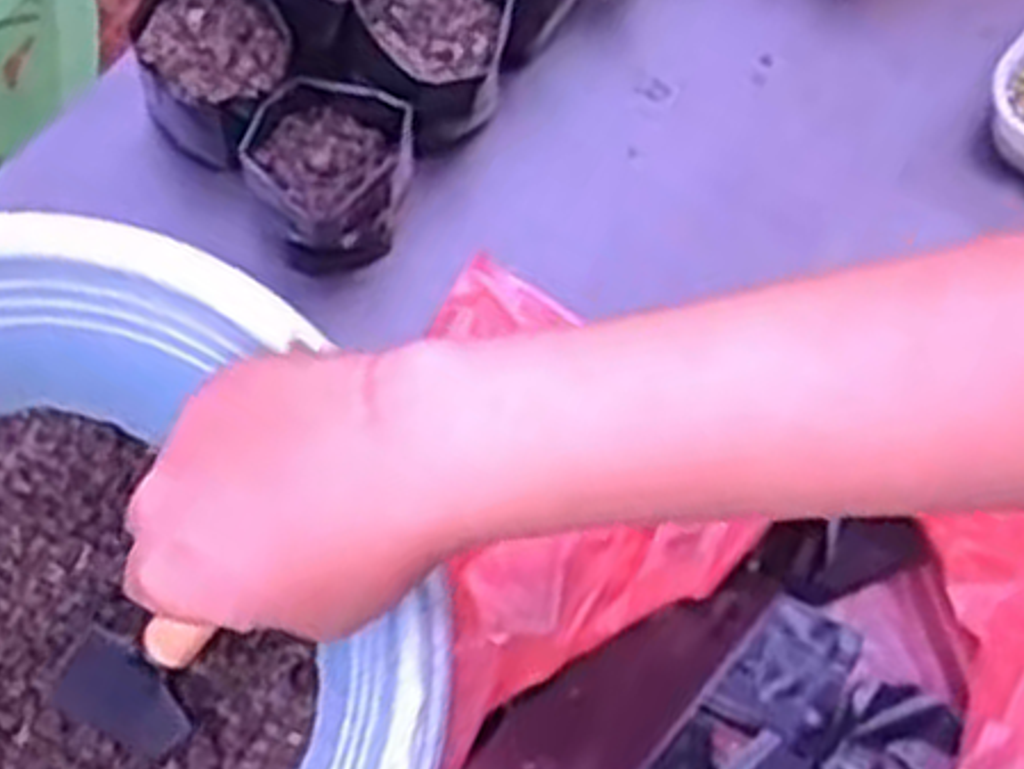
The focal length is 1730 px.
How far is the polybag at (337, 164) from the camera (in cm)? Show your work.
Endpoints: (323, 80), (323, 274)
True span ~ 7.7 cm
Apparent span = 274 - 80 = 194 px
Depth = focal length * true span / apparent span = 1730 * 7.7 / 194 = 68.7 cm
